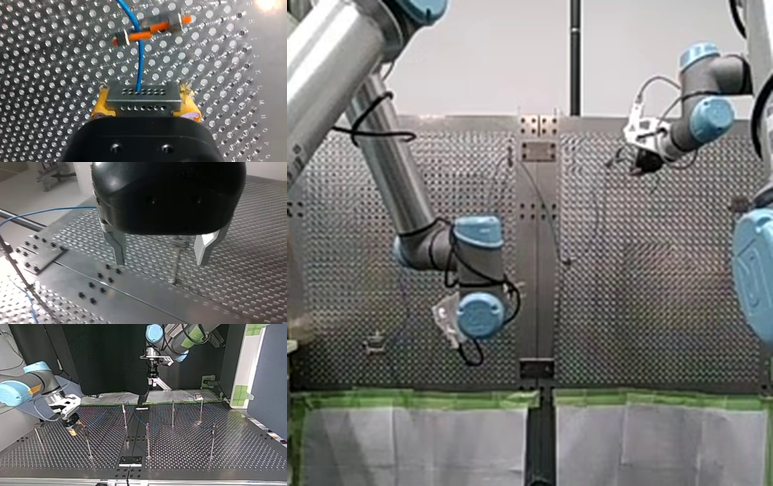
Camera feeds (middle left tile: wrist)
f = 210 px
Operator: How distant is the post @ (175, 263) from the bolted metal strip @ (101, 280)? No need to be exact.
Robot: Approximately 0.17 m.
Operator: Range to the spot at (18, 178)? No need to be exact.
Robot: That's 2.54 m.
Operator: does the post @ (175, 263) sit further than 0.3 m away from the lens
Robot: yes
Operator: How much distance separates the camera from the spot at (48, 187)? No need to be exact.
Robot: 2.26 m from the camera.
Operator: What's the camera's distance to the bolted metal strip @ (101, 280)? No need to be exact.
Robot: It's 0.46 m away.
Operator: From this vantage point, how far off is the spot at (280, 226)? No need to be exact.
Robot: 0.60 m from the camera.
